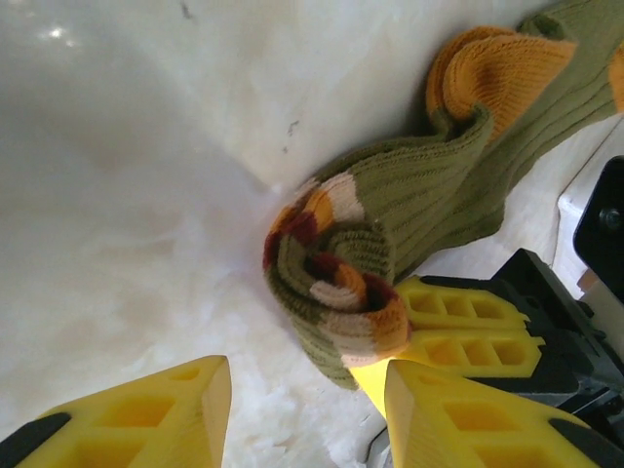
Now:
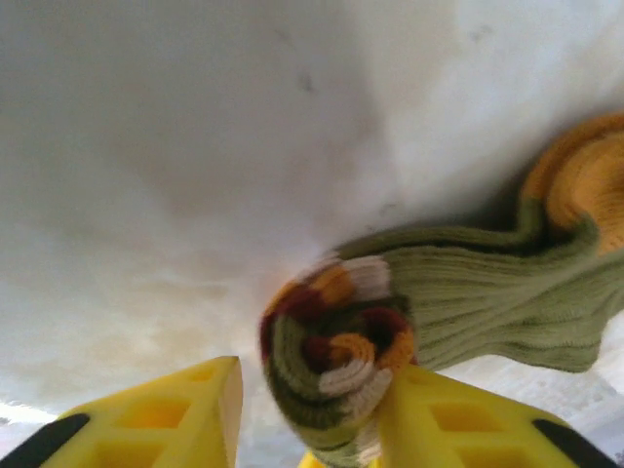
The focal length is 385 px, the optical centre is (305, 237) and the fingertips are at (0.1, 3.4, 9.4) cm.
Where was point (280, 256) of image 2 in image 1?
[213, 195]
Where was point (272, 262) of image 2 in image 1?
[208, 203]
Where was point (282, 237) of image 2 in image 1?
[209, 175]
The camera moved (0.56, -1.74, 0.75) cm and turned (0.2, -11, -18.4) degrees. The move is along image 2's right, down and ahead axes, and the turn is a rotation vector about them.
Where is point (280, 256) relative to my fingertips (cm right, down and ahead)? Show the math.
Match in image 1: (213, 195)
Lens distortion: small
With the camera's turn undone = (213, 195) rotated by (-0.2, 11, 18.4) degrees = (305, 183)
Shift in y = 183 - 256 = -73 px
Pixels from centre = 183 - 237 = -54 px
Depth = (focal length * move down - pixels from centre * move ahead) / shift = (385 * (-1.74) - (-54) * 0.75) / (-73) = (-669.9 - (-40.5)) / (-73) = -629.4 / (-73) = 8.6 cm
Right of the camera = (x - centre x) * depth / focal length = (280 - 305) * 8.6 / 385 = -0.6 cm
Down from the camera = (y - centre y) * depth / focal length = (256 - 237) * 8.6 / 385 = 0.4 cm
From the fingertips = (right, down, depth) - fingertips = (-0.6, 0.4, 8.6) - (0.1, 3.4, 9.4) = (-0.7, -3.0, -0.8) cm
Would closing now pinch that exact spot? no
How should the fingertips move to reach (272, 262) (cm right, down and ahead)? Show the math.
Match in image 1: (208, 203)
Lens distortion: small
With the camera's turn undone = (208, 203) rotated by (-0.2, 11, 18.4) degrees = (298, 189)
Shift in y = 189 - 262 = -73 px
Pixels from centre = 189 - 237 = -48 px
Depth = (focal length * move down - pixels from centre * move ahead) / shift = (385 * (-1.74) - (-48) * 0.75) / (-73) = (-669.9 - (-36)) / (-73) = -633.9 / (-73) = 8.7 cm
Right of the camera = (x - centre x) * depth / focal length = (272 - 305) * 8.7 / 385 = -0.7 cm
Down from the camera = (y - centre y) * depth / focal length = (262 - 237) * 8.7 / 385 = 0.6 cm
From the fingertips = (right, down, depth) - fingertips = (-0.7, 0.6, 8.7) - (0.1, 3.4, 9.4) = (-0.8, -2.8, -0.7) cm
Would closing now pinch that exact spot? no
